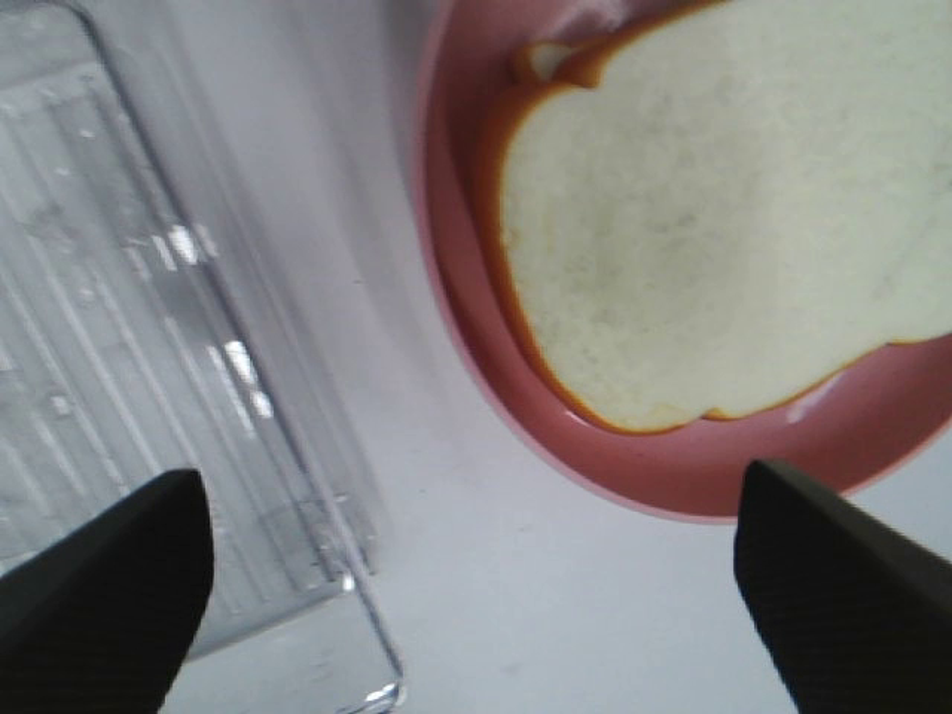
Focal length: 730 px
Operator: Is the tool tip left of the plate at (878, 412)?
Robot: Yes.
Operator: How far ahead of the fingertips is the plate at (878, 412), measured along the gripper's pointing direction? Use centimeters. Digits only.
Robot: 12.0
